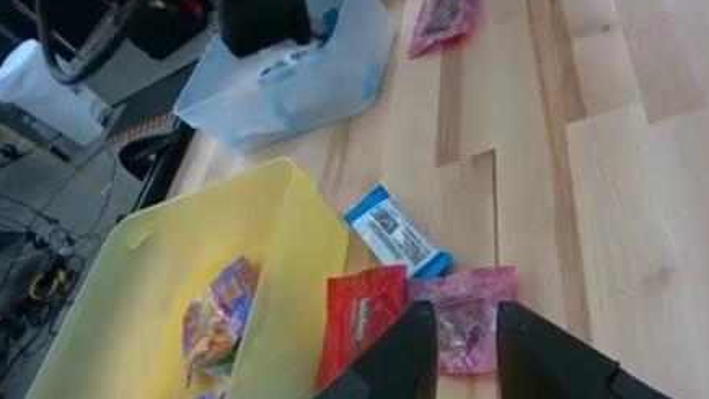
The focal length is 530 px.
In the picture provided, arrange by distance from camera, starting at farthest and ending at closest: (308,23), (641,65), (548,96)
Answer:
(308,23) > (548,96) > (641,65)

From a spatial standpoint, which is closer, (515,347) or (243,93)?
(515,347)

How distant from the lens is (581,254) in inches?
9.61

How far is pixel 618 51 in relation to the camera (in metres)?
0.31

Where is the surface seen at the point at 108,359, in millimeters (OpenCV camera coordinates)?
(-173, 114, 390)

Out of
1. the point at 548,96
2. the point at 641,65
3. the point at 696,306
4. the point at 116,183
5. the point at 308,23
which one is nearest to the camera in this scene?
the point at 696,306

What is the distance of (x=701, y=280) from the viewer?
20.3 centimetres

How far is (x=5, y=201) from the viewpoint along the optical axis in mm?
3903

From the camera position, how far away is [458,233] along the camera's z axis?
0.30 metres

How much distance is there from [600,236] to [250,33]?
0.27m

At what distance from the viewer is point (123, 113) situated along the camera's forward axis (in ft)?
12.98

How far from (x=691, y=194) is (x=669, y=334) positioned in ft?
0.23

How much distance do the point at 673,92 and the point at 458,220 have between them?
13.6 cm

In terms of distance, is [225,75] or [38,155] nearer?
[225,75]

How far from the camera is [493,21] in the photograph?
0.40 meters

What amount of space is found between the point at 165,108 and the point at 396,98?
3.37 m

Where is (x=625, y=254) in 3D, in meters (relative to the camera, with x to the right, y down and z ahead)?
(0.125, 0.025, 0.230)

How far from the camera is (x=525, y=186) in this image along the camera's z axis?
290 mm

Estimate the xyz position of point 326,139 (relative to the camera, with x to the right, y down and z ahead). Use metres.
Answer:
(-0.021, -0.049, 0.445)

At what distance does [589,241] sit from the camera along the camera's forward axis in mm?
246

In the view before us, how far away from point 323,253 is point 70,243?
121.45 inches

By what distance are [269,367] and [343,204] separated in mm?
146

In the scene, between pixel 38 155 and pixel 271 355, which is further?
pixel 38 155
